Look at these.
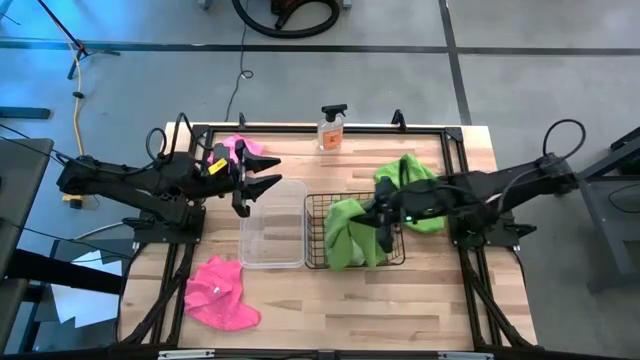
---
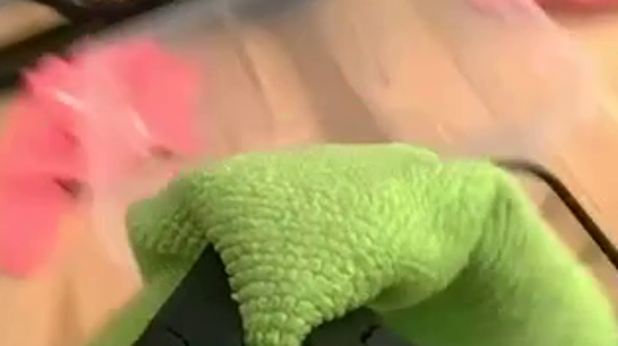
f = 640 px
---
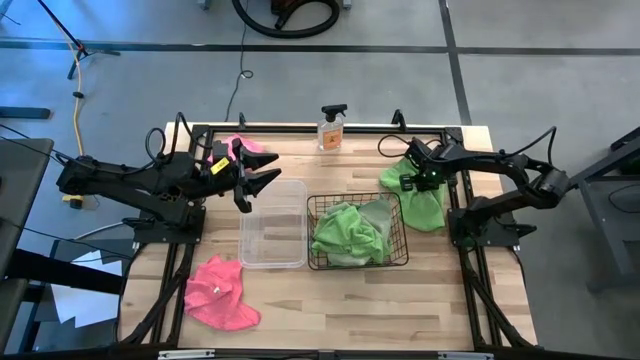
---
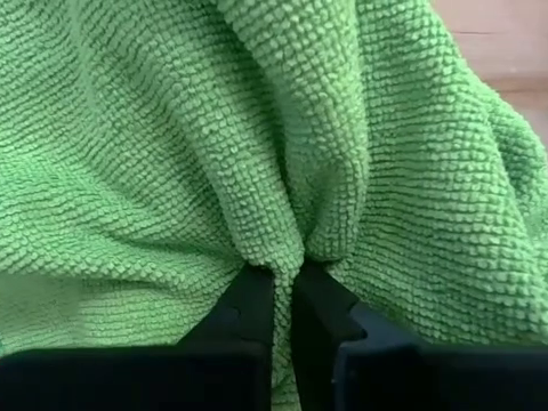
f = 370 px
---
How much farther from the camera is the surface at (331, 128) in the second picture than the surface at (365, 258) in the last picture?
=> 42.0 cm
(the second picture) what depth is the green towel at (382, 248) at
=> 9.3 cm
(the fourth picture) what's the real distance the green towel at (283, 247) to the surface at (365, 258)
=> 2.5 cm
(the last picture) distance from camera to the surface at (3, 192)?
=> 9.2 cm
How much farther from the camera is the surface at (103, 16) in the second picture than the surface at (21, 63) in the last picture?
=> 51.0 cm
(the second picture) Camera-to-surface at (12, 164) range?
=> 55.5 cm
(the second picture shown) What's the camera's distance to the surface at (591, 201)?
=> 45.3 cm
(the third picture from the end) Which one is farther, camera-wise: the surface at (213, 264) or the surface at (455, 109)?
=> the surface at (455, 109)
